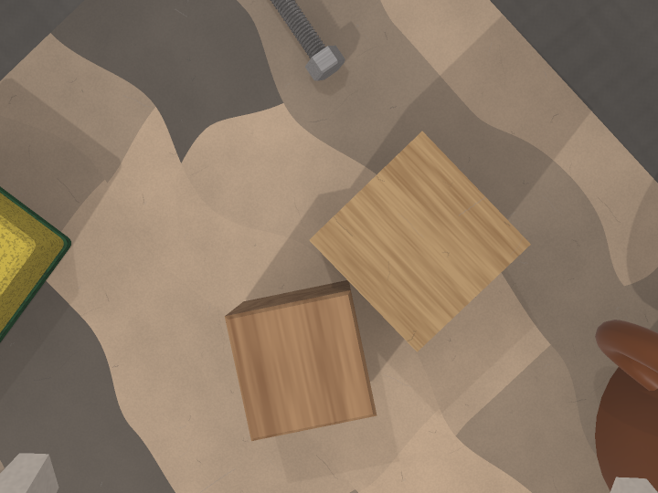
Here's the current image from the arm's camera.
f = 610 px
(1) Along the viewing direction, how far away is the bolt @ (x=310, y=41)?
Solution: About 23.2cm.
(2) closest to cam between the spot at (x=110, y=105) and the block @ (x=300, y=361)?
Solution: The block @ (x=300, y=361).
(3) Out of the spot at (x=423, y=150) and the spot at (x=13, y=393), which one is the farther away?
Solution: The spot at (x=13, y=393).
(4) The spot at (x=60, y=28) vs the spot at (x=328, y=340), which is nearer the lens?
Solution: The spot at (x=328, y=340).
(5) Range to the spot at (x=19, y=273)?
Solution: About 21.7cm.
(6) Distance of the spot at (x=539, y=369) from the lens?
Solution: About 24.4cm.
